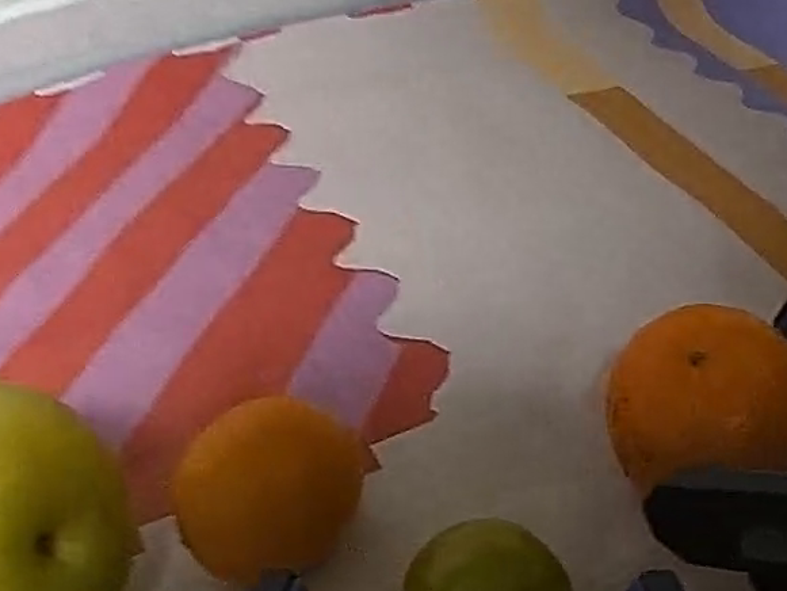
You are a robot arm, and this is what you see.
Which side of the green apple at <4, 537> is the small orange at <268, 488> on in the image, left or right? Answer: right
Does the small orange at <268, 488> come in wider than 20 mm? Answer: yes
